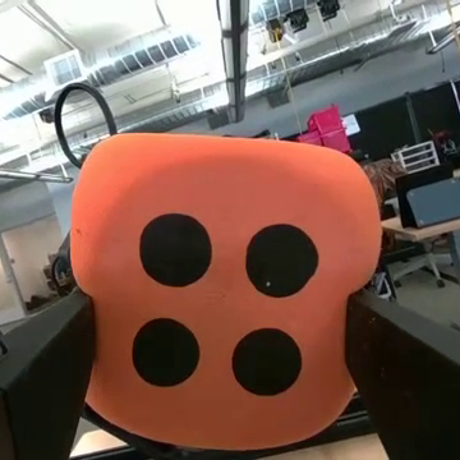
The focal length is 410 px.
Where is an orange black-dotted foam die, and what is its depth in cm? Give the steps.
Pixel: (226, 225)
Edge pixels: (79, 285), (345, 300)
Size in the image = √((345 - 79)² + (300 - 285)²) = 266 px
Real size ≈ 6.4 cm
Depth = focal length × real size / size in the image = 410 × 6.4 / 266 = 9.9 cm
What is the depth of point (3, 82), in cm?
372.7
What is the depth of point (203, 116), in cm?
512.2
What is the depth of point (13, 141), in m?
4.574
